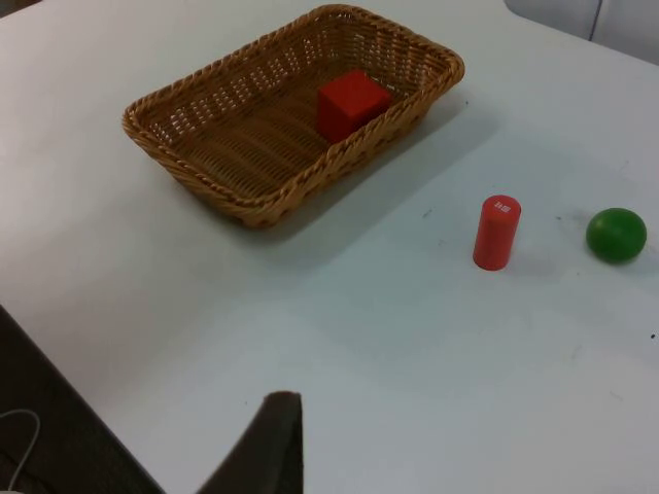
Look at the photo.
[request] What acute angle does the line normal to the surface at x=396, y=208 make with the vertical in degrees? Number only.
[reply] 0
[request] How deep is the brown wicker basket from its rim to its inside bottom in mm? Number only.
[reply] 56
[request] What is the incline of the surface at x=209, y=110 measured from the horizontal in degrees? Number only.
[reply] 73
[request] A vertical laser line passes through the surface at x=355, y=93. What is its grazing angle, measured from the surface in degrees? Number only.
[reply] 88
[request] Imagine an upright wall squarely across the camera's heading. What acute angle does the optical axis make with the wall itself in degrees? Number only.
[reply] 43
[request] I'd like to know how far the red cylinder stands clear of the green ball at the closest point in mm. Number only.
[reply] 62
